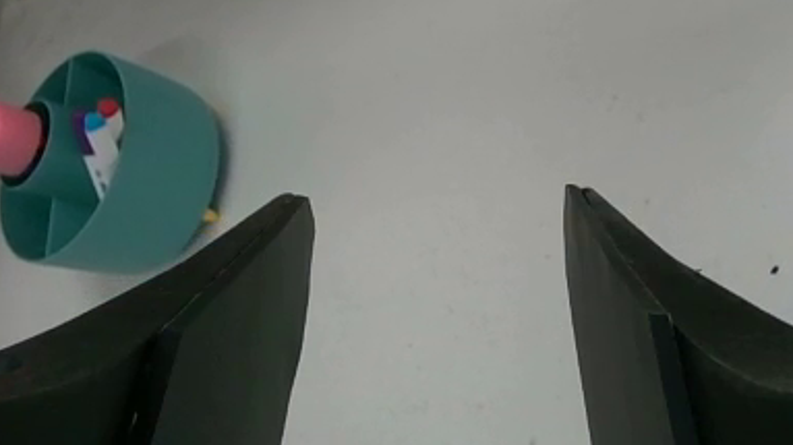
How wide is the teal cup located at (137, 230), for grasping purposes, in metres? 0.111 metres
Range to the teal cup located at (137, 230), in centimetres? 53.6 centimetres
